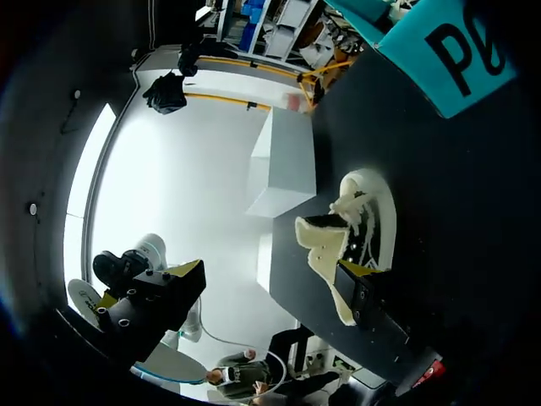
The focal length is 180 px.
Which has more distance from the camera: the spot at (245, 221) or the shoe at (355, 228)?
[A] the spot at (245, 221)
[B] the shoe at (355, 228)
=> A
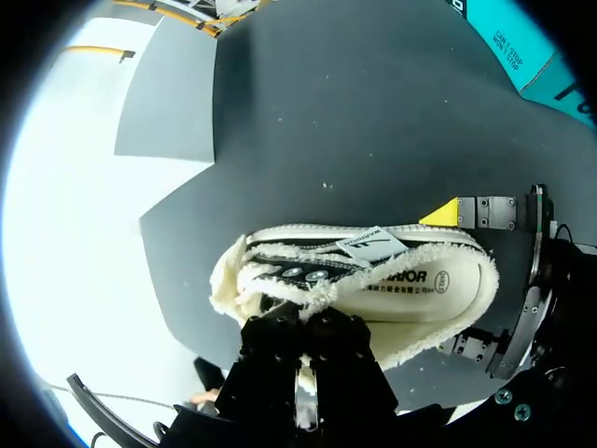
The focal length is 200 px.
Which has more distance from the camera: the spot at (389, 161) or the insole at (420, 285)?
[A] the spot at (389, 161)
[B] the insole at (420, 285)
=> A
